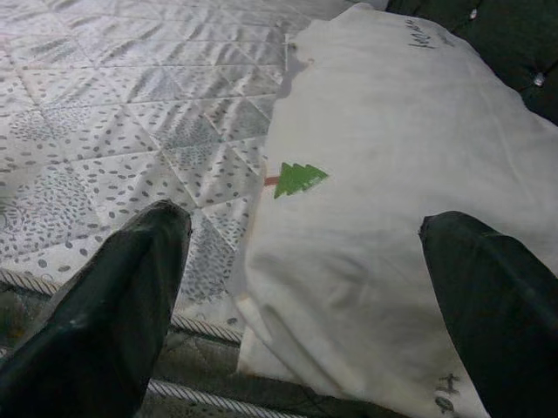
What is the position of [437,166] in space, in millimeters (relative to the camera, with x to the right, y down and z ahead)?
(122, -29, 274)

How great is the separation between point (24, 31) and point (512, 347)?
0.709 m

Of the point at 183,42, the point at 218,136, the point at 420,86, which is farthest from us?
the point at 183,42

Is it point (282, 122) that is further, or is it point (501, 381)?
point (282, 122)

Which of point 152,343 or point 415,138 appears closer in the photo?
point 152,343

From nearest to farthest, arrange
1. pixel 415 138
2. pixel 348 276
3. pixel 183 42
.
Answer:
pixel 348 276 < pixel 415 138 < pixel 183 42

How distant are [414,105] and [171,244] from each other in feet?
0.993

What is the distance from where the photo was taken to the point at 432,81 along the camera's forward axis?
1.181 feet

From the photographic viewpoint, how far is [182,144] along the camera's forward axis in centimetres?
45.0

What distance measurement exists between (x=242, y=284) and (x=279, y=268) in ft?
0.176

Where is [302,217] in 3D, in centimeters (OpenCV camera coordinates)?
(1.8, 1.0, 27.6)

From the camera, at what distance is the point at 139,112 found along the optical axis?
1.549 feet

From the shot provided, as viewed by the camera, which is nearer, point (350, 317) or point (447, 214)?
point (447, 214)

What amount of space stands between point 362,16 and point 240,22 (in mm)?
384

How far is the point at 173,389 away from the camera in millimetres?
307

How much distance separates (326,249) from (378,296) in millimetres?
52

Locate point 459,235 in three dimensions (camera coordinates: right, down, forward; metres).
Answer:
(0.043, 0.007, 0.085)

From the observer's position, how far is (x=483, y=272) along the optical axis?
0.075 m

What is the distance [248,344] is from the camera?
11.01 inches

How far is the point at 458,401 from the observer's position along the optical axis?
282 millimetres

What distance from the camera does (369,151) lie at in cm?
29.4

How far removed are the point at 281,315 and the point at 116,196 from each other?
0.694 ft

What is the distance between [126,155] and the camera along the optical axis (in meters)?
0.408
